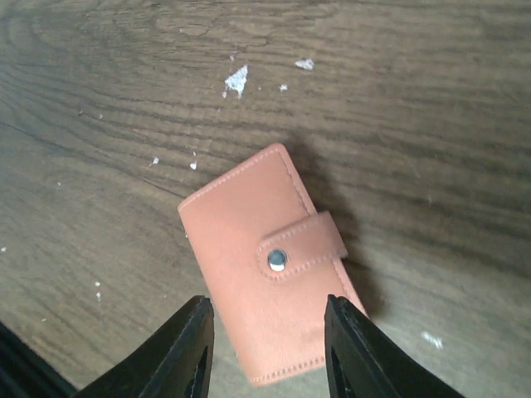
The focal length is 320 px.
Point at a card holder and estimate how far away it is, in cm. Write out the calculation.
Pixel: (268, 252)
Opposite edges: (233, 170), (319, 366)
Size in pixels = √((319 - 233)² + (366 - 170)²) = 214 px
Real size ≈ 10.3 cm
Depth = focal length × real size / size in pixels = 320 × 10.3 / 214 = 15.4 cm
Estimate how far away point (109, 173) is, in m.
0.242
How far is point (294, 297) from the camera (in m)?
0.152
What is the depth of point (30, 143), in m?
0.291
